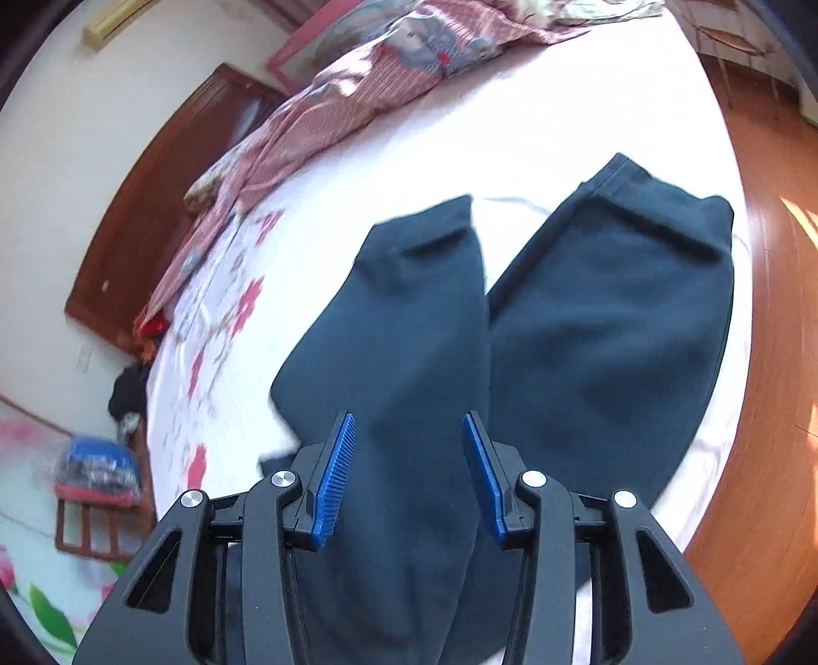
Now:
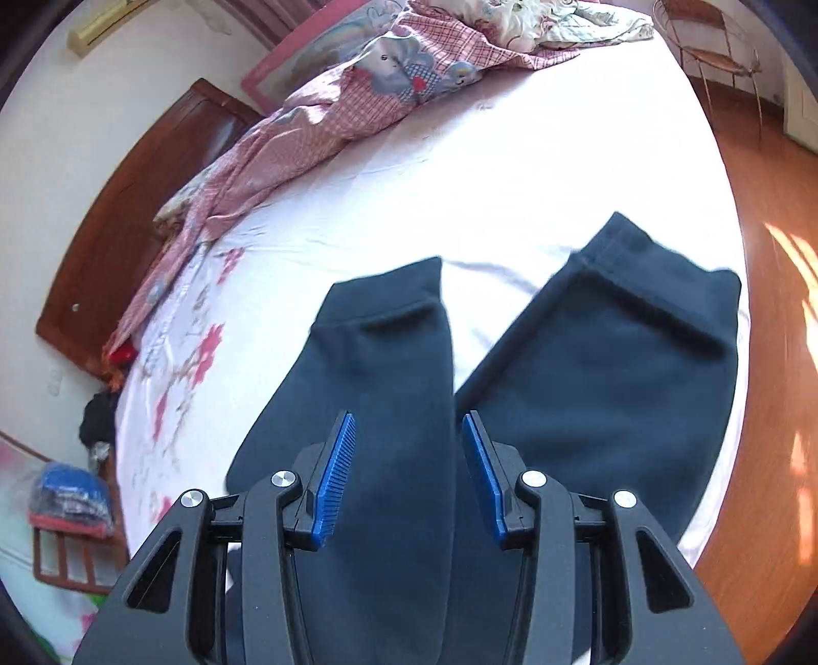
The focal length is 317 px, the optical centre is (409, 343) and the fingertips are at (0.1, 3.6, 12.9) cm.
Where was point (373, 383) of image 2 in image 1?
[412, 295]
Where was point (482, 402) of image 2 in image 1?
[510, 297]
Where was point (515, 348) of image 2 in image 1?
[536, 255]
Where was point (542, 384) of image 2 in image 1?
[560, 283]
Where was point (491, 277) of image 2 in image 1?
[515, 205]
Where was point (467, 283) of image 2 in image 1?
[494, 211]
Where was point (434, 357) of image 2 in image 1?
[467, 265]
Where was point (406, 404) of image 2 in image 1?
[441, 308]
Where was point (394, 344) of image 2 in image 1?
[432, 260]
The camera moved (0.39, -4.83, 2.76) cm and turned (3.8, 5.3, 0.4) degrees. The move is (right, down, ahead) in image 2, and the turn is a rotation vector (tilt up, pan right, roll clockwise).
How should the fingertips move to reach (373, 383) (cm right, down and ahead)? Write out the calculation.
Match in image 1: (412, 295)
Lens distortion: small
With the camera's turn undone = (412, 295) rotated by (-3.8, -5.3, -0.4) degrees = (382, 316)
Shift in y = 316 - 383 = -67 px
Pixels from centre = 316 - 343 = -27 px
Depth = (focal length * move down - pixels from centre * move ahead) / shift = (317 * (-4.83) - (-27) * 2.76) / (-67) = (-1531.11 - (-74.52)) / (-67) = -1456.59 / (-67) = 21.7 cm
Right of the camera = (x - centre x) * depth / focal length = (373 - 409) * 21.7 / 317 = -2.5 cm
Down from the camera = (y - centre y) * depth / focal length = (383 - 343) * 21.7 / 317 = 2.7 cm
Offset = (right, down, depth) - fingertips = (-2.5, 2.7, 21.7) - (0.1, 3.6, 12.9) = (-2.6, -0.9, 8.8) cm
Between the fingers? no
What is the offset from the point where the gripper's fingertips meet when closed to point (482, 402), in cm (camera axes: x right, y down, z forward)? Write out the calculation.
Match in image 1: (510, 297)
Lens distortion: small
With the camera's turn undone = (510, 297) rotated by (-3.8, -5.3, -0.4) degrees = (478, 319)
Shift in y = 319 - 402 = -83 px
Pixels from centre = 319 - 343 = -24 px
Depth = (focal length * move down - pixels from centre * move ahead) / shift = (317 * (-4.83) - (-24) * 2.76) / (-83) = (-1531.11 - (-66.24)) / (-83) = -1464.87 / (-83) = 17.6 cm
Right of the camera ~ 4.2 cm
Down from the camera ~ 3.4 cm
Offset = (right, down, depth) - fingertips = (4.2, 3.4, 17.6) - (0.1, 3.6, 12.9) = (4.1, -0.2, 4.7) cm
Between the fingers? no
